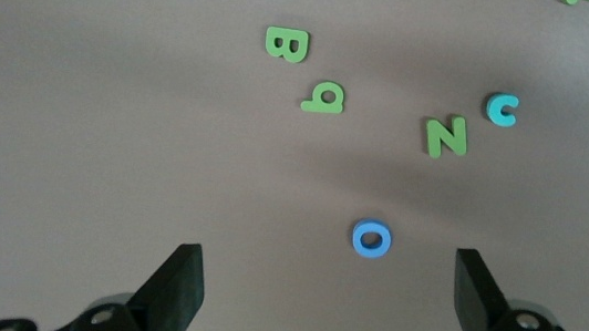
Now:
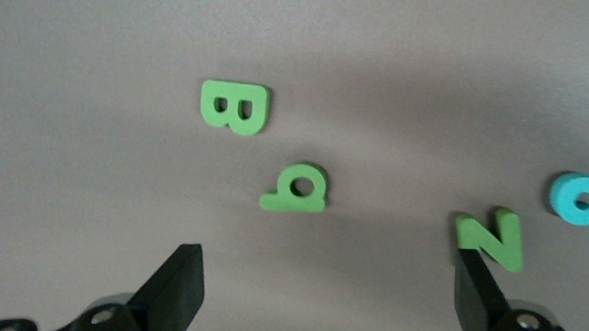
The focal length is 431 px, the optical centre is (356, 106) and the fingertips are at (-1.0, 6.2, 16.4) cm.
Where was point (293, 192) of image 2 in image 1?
[322, 99]
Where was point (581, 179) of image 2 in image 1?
[506, 97]
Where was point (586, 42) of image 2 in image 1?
[512, 9]
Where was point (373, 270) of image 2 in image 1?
[372, 153]
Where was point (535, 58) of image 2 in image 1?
[479, 18]
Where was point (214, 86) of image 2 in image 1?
[274, 31]
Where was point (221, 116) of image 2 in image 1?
[278, 50]
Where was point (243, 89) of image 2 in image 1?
[293, 33]
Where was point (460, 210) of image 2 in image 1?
[428, 116]
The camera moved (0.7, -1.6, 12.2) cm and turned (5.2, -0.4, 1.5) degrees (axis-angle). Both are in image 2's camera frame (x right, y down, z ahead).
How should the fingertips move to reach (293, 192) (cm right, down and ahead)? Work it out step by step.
In image 1: (322, 99)
Lens distortion: small
Corrected for the turn = (322, 99) rotated by (-5.2, 0.4, -1.5) degrees = (325, 139)
Disparity in y = 139 - 192 = -53 px
Pixels from centre = 139 - 106 = 33 px
Depth = (focal length * move down - pixels from centre * move ahead) / disparity = (431 * (-1.6) - 33 * 12.2) / (-53) = (-689.6 - 402.6) / (-53) = -1092.2 / (-53) = 20.6 cm
Right of the camera = (x - centre x) * depth / focal length = (293 - 356) * 20.6 / 431 = -3.0 cm
Down from the camera = (y - centre y) * depth / focal length = (192 - 106) * 20.6 / 431 = 4.1 cm
From the fingertips = (right, down, depth) - fingertips = (-3.0, 4.1, 20.6) - (-1.0, 6.2, 16.4) = (-2.0, -2.1, 4.2) cm
Would the fingertips close on that exact spot? no
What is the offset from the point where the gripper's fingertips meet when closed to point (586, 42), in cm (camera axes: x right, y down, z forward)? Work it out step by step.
In image 1: (512, 9)
Lens distortion: small
Corrected for the turn = (512, 9) rotated by (-5.2, 0.4, -1.5) degrees = (511, 45)
Disparity in x = 511 - 586 = -75 px
Pixels from centre = 511 - 356 = 155 px
Depth = (focal length * move right - pixels from centre * move ahead) / disparity = (431 * 0.7 - 155 * 12.2) / (-75) = (301.7 - 1891) / (-75) = -1589.3 / (-75) = 21.2 cm
Right of the camera = (x - centre x) * depth / focal length = (586 - 356) * 21.2 / 431 = 11.3 cm
Down from the camera = (y - centre y) * depth / focal length = (42 - 106) * 21.2 / 431 = -3.1 cm
From the fingertips = (right, down, depth) - fingertips = (11.3, -3.1, 21.2) - (-1.0, 6.2, 16.4) = (12.3, -9.3, 4.8) cm
Would the fingertips close on that exact spot? no
